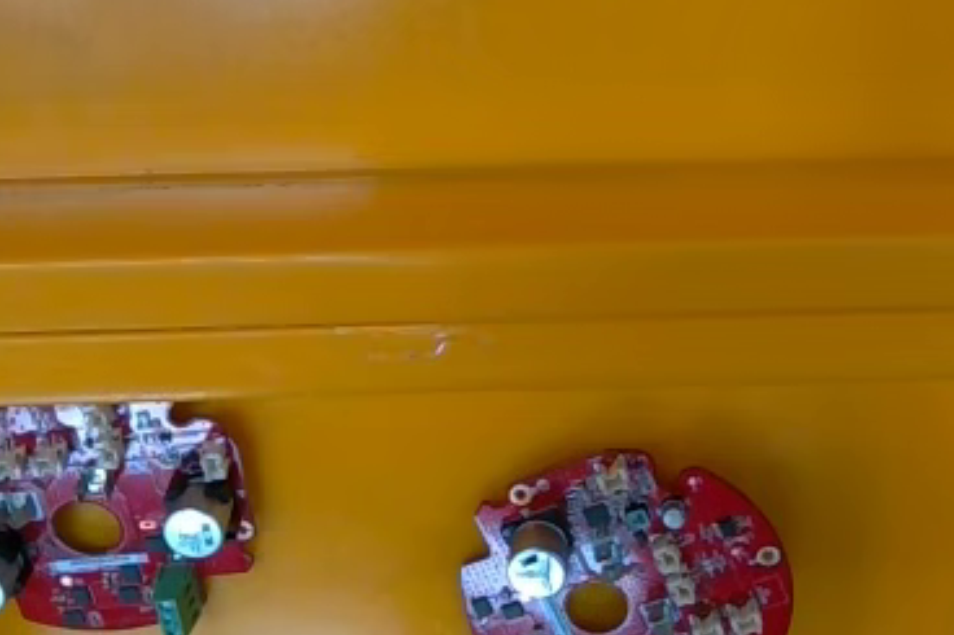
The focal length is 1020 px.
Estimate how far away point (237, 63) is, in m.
0.246
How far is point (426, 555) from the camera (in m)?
0.291
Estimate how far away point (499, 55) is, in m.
0.247
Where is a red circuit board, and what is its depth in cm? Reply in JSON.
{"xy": [719, 584], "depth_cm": 28.1}
